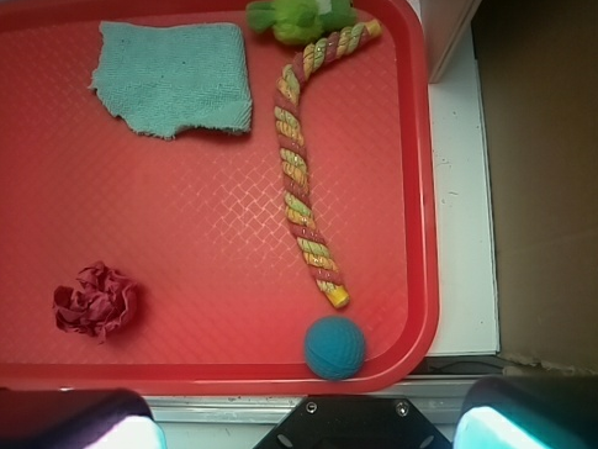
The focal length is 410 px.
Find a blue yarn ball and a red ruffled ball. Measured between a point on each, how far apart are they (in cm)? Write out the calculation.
Blue yarn ball: at (334, 346), depth ≈ 24.7 cm
Red ruffled ball: at (96, 301), depth ≈ 26.3 cm
Difference across the image ≈ 15.6 cm
Depth difference = 26.3 − 24.7 = 1.6 cm
Total distance = √(difference across the image² + depth difference²) = √(15.6² + 1.6²) = 15.7 cm
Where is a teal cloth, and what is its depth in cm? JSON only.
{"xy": [175, 78], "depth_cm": 29.4}
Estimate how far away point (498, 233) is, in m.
0.281
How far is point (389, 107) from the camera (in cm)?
29.5
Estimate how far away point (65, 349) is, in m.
0.284
